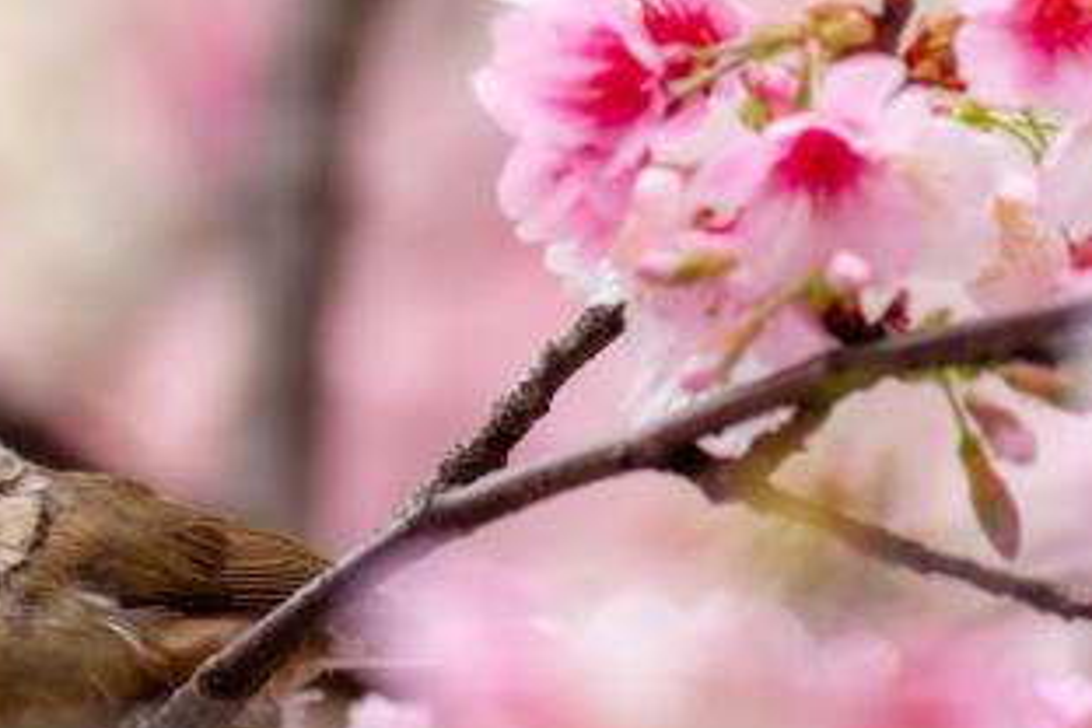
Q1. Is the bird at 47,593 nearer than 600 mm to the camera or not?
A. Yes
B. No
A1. B. No

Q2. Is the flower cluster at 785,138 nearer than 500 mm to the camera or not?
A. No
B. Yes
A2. A. No

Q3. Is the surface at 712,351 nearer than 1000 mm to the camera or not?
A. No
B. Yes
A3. B. Yes

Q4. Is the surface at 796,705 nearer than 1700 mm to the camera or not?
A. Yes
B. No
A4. A. Yes

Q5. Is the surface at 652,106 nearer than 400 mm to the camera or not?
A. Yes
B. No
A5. B. No

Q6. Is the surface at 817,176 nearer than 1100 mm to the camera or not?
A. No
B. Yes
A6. B. Yes

